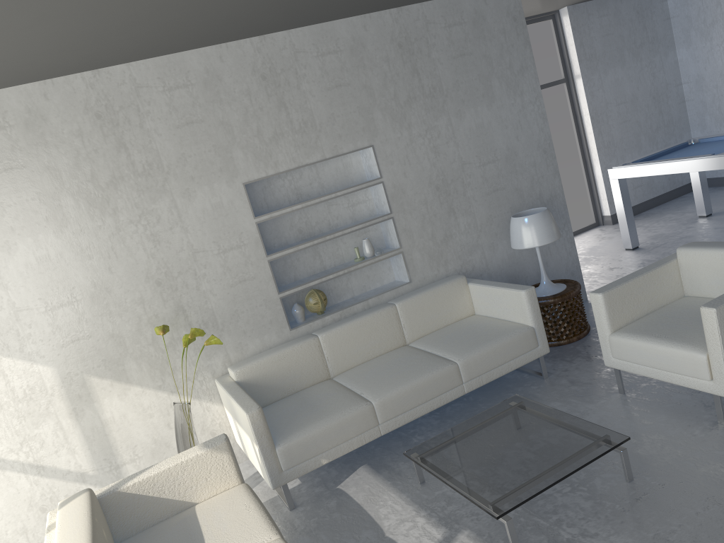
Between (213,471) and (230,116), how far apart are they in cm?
209

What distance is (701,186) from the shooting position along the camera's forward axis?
6415 mm

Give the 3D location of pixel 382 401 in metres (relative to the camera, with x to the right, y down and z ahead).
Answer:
(0.11, 0.71, 3.42)

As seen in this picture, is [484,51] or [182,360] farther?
[484,51]

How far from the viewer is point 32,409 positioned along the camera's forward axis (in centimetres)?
347

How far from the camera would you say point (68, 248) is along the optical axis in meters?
3.50

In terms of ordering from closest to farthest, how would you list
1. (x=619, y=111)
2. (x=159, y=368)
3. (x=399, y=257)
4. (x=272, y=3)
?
(x=272, y=3) → (x=159, y=368) → (x=399, y=257) → (x=619, y=111)

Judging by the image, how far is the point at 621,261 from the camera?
585cm

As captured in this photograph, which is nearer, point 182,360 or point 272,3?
point 272,3

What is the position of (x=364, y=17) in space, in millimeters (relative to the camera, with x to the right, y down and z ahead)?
(16, -1676, 4134)

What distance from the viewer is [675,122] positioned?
7648 millimetres

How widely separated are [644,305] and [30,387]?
342 centimetres

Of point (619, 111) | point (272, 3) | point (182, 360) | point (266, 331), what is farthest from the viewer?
point (619, 111)

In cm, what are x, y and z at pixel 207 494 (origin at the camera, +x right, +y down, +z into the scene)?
(-71, 102, 286)

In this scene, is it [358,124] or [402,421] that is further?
[358,124]

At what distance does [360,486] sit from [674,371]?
1672 millimetres

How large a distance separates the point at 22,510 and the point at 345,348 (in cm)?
202

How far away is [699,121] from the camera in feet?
25.0

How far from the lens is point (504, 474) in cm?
270

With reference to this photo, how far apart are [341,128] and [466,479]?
238 centimetres

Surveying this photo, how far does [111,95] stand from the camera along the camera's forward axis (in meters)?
3.54

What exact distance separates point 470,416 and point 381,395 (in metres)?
0.63

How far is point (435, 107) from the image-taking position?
4.40 m
